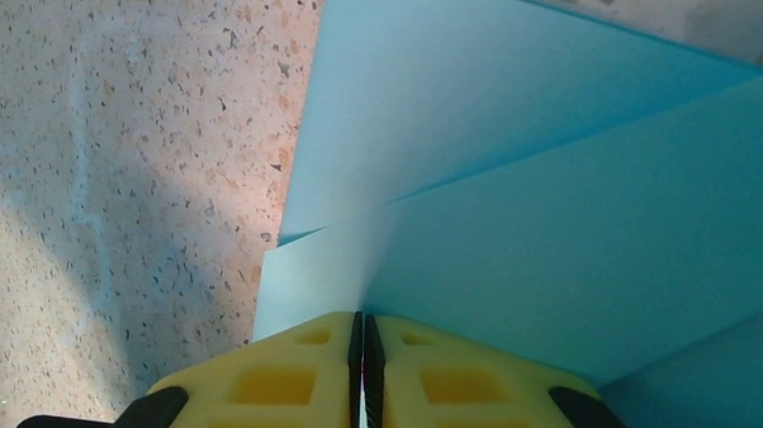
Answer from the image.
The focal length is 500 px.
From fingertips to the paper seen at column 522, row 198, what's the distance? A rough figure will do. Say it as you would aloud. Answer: Forty-two millimetres.
